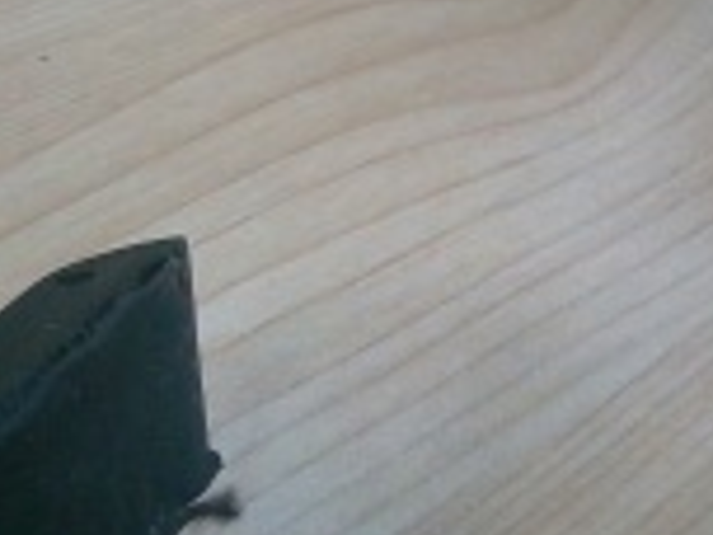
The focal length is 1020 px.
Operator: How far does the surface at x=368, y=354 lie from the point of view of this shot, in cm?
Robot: About 13.9 cm
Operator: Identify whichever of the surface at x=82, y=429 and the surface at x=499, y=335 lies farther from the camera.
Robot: The surface at x=499, y=335
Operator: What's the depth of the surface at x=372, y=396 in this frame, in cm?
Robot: About 13.5 cm
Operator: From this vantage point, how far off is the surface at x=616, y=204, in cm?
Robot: About 14.8 cm
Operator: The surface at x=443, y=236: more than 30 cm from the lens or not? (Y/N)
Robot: N
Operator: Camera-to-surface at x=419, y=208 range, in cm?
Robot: About 15.2 cm
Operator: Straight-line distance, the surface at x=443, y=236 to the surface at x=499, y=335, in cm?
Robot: About 1.9 cm
